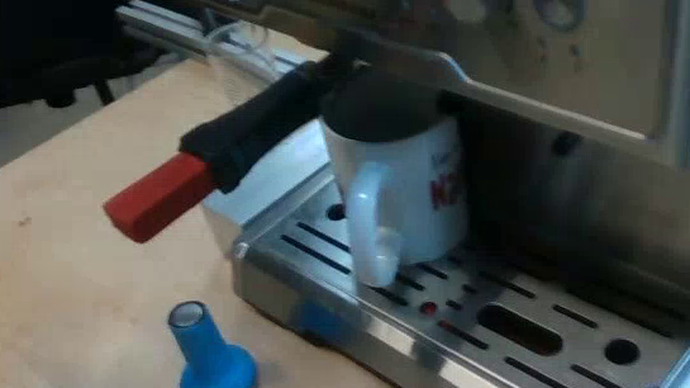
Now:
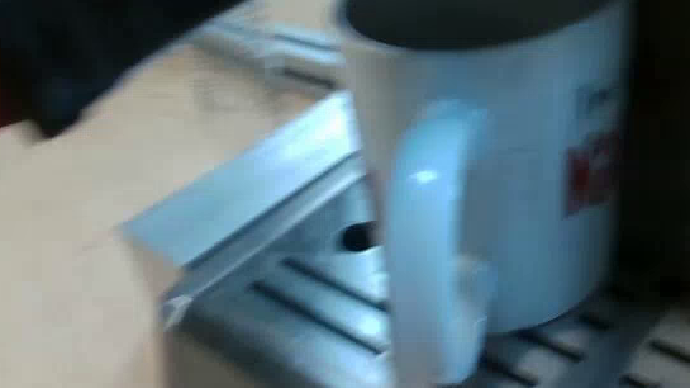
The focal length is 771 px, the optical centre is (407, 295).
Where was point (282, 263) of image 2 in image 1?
[297, 225]
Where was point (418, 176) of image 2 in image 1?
[360, 195]
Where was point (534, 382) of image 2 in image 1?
[424, 287]
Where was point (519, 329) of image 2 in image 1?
[417, 262]
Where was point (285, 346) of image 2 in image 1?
[301, 269]
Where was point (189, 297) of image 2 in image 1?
[248, 242]
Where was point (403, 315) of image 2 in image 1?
[356, 254]
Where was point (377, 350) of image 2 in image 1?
[349, 271]
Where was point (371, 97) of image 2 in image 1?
[342, 156]
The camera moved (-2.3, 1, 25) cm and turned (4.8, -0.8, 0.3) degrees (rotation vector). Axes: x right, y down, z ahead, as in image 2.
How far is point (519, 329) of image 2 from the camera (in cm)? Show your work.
Same point in image 1: (417, 262)
Lens distortion: small
Corrected for the turn = (417, 262) rotated by (-4.8, 0.8, -0.3) degrees = (428, 327)
Disparity in x = 428 - 519 = -91 px
Pixels from centre = 428 - 407 = 21 px
Depth = (focal length * move right - pixels from centre * move ahead) / disparity = (771 * (-2.3) - 21 * 25) / (-91) = (-1773.3 - 525) / (-91) = -2298.3 / (-91) = 25.3 cm
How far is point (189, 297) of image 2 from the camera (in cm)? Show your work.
Same point in image 1: (248, 242)
Lens distortion: small
Corrected for the turn = (248, 242) rotated by (-4.8, 0.8, -0.3) degrees = (259, 308)
Disparity in x = 259 - 189 = 70 px
Pixels from centre = 259 - 407 = -148 px
Depth = (focal length * move right - pixels from centre * move ahead) / disparity = (771 * (-2.3) - (-148) * 25) / 70 = (-1773.3 - (-3700)) / 70 = 1926.7 / 70 = 27.5 cm
